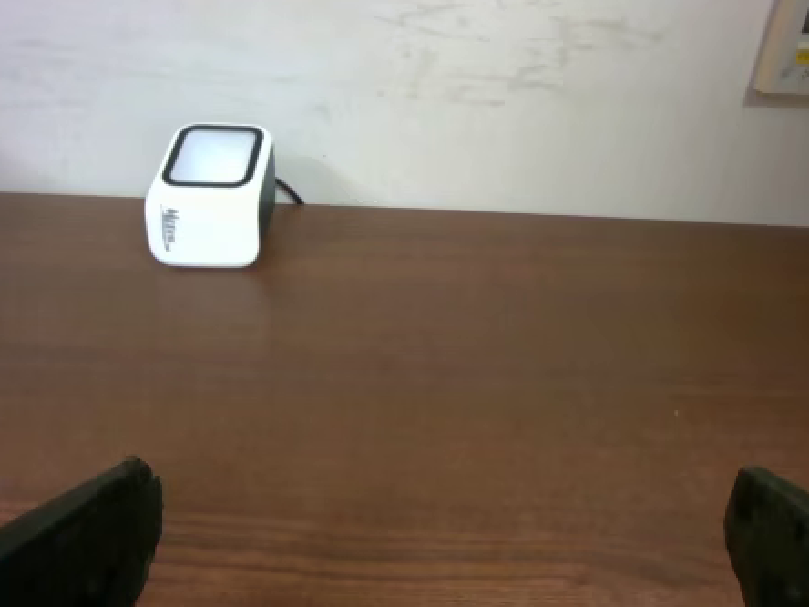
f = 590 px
### Estimate the camera's range to the scanner. Roughly is fine. Tell me briefly.
Looking through the camera, the scanner is about 0.47 m away.

### quick check: the scanner left or right of the tool tip
Tell me briefly.
To bring the tool in line with the scanner, nudge it left.

